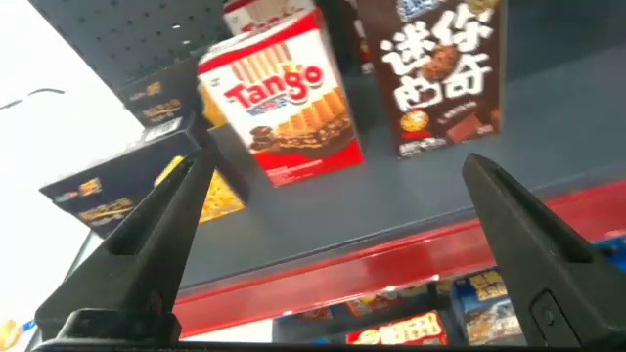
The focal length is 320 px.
Operator: Looking at this photo directly, which side of the picture is the brown box at <435, 47> on, left or right?
Robot: right
Operator: If you counted objects on each side of the photo's vertical midline, which side's count, right or left, would include the black biscuit box at <99, 194>?
Robot: left
